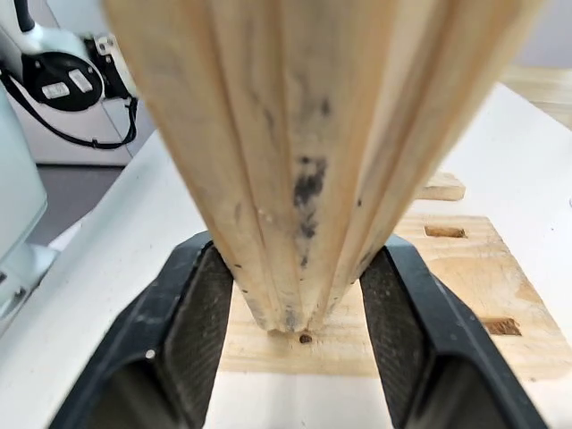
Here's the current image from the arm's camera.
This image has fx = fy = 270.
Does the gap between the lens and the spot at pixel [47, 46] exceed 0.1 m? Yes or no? yes
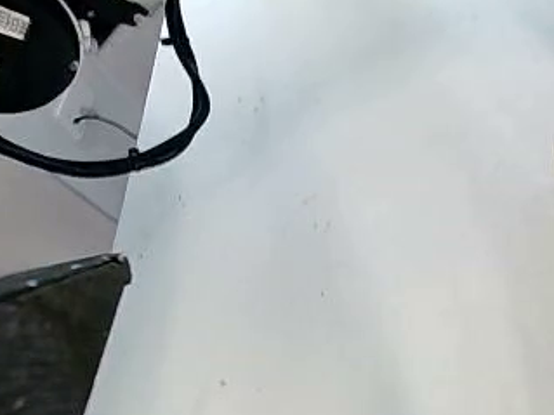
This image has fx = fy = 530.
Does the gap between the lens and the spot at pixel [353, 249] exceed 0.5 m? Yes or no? no
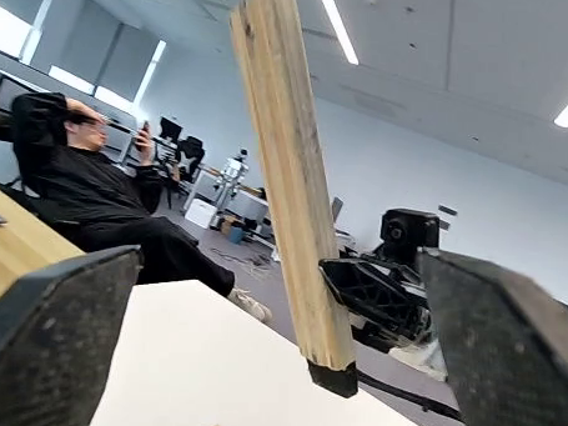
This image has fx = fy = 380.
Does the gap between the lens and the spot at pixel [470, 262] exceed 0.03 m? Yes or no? yes
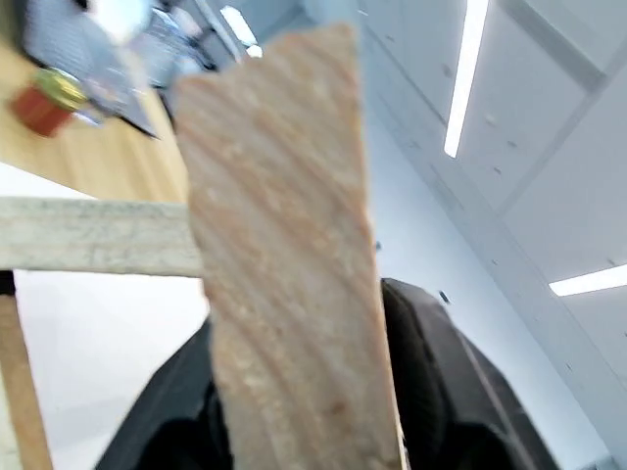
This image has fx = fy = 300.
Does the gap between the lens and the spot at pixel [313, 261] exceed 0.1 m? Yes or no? no
